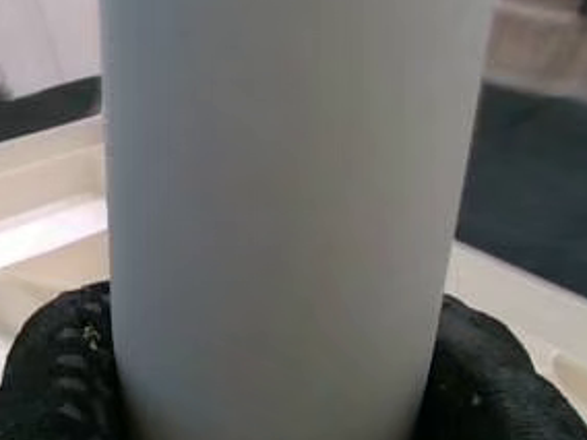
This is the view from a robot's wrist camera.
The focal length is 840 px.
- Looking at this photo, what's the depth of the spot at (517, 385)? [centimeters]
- 7.6 centimeters
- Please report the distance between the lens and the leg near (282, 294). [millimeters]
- 66 millimeters
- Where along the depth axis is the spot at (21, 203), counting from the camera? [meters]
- 0.504 meters
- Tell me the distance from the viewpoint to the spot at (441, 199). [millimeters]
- 71 millimeters
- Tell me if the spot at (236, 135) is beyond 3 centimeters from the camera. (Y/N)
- Y
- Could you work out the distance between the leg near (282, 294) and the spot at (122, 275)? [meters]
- 0.016 meters
